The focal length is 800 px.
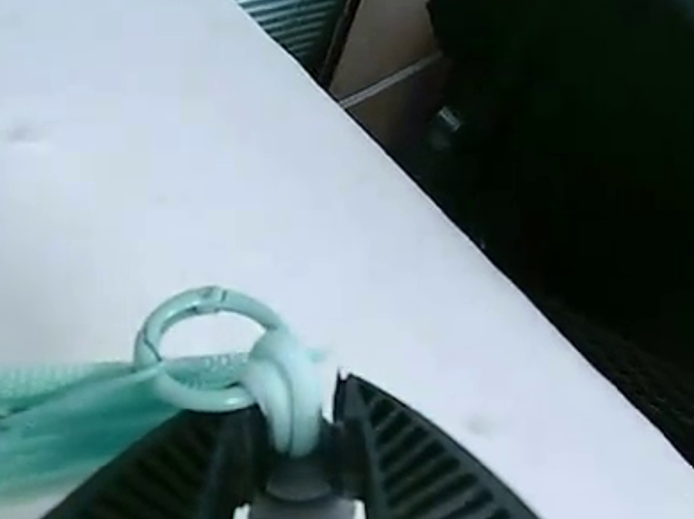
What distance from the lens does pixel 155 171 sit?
0.436 metres

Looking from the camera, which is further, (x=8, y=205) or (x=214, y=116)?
(x=214, y=116)

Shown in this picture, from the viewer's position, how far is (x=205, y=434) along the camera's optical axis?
11.5 centimetres

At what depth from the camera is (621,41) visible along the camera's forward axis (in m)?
0.519

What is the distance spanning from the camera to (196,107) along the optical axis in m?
0.481

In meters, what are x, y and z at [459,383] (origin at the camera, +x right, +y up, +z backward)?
(0.060, -0.066, -0.428)

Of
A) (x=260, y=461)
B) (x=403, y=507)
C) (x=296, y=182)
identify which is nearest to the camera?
(x=403, y=507)

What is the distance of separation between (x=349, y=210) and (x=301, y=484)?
352 millimetres

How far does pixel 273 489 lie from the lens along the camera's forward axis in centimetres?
13.0

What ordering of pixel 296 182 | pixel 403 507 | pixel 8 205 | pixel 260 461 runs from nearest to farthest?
pixel 403 507 < pixel 260 461 < pixel 8 205 < pixel 296 182

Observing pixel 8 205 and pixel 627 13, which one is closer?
pixel 8 205

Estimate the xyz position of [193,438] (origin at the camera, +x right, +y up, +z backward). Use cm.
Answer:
(-2.2, -2.5, -11.4)

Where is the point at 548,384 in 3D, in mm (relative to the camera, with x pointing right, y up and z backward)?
(114, -71, -452)

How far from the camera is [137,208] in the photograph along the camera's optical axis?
1.362ft

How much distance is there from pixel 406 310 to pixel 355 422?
32.4 cm

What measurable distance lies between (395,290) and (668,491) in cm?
18.3

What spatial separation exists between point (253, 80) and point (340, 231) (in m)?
0.126

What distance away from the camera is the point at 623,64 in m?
0.524

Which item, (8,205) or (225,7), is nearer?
(8,205)

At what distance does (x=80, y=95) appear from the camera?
17.68 inches

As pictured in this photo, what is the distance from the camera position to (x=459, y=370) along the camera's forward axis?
0.433m

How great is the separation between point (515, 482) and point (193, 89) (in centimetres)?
29.3

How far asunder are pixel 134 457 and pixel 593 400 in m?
0.392
